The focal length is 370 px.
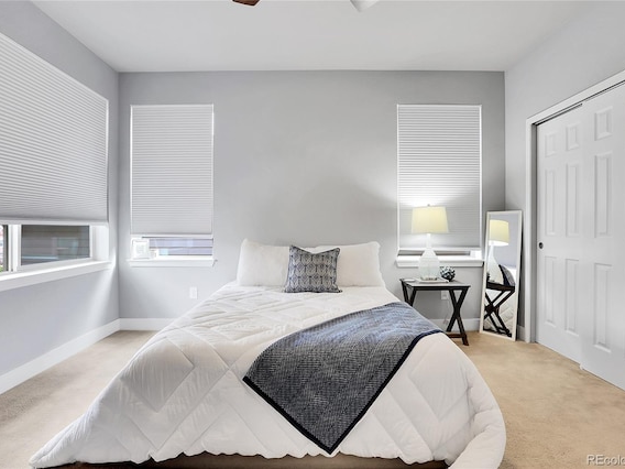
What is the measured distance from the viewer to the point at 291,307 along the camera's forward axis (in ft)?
8.03

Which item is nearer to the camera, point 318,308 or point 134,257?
point 318,308

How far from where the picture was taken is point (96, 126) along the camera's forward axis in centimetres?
364

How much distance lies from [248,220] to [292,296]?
1.44 metres

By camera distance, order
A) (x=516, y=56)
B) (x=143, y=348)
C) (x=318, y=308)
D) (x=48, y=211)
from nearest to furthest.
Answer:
(x=143, y=348), (x=318, y=308), (x=48, y=211), (x=516, y=56)

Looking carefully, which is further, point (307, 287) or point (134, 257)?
point (134, 257)

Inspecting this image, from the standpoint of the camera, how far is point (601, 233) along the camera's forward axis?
2821mm

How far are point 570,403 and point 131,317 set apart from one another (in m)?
4.01

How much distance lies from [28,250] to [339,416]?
9.24 feet

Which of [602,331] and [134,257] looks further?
[134,257]

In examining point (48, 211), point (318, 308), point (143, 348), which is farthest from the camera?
point (48, 211)

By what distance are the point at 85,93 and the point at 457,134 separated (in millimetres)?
3804

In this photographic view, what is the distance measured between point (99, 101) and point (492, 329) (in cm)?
469

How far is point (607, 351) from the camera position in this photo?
9.02 ft

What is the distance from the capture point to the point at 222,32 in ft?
10.5

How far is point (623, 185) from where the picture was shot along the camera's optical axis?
2622mm

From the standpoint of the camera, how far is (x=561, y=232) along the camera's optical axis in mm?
3306

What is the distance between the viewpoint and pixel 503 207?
4074 millimetres

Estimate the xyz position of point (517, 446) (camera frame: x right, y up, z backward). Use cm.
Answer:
(107, -111, -194)

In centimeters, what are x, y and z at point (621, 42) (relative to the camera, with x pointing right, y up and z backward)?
(216, 135, -262)

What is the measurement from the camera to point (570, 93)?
124 inches

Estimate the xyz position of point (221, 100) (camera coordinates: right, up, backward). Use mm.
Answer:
(-995, 1463, -4014)

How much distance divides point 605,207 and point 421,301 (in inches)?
72.6
